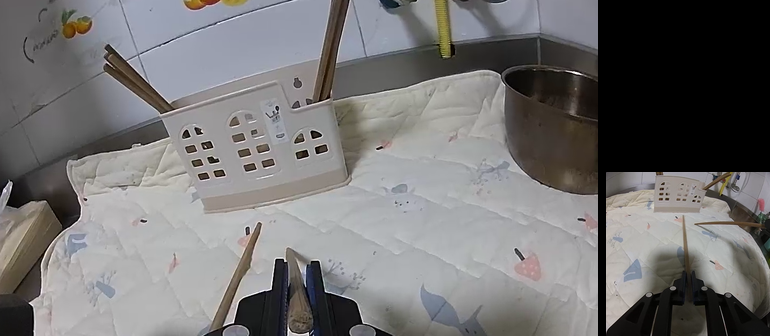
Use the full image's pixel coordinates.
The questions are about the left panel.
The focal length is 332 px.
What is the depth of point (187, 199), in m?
0.47
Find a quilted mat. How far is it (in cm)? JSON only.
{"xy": [455, 252], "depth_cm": 25.4}
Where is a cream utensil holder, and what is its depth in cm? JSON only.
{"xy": [261, 154], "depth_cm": 37.1}
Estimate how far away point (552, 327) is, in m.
0.16
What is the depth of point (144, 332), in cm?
26.9
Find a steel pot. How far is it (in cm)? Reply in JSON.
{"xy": [573, 128], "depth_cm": 21.6}
